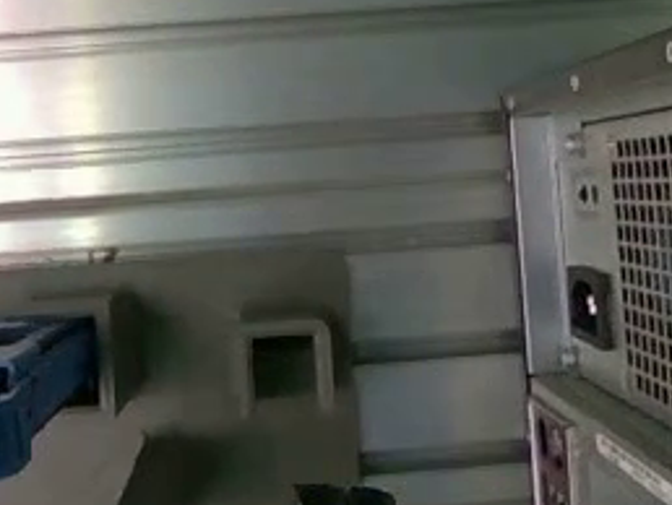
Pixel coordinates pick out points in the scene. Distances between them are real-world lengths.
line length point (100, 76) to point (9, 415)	17.9 cm
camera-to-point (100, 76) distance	36.5 cm
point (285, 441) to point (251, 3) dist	15.7 cm
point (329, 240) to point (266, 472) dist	8.5 cm
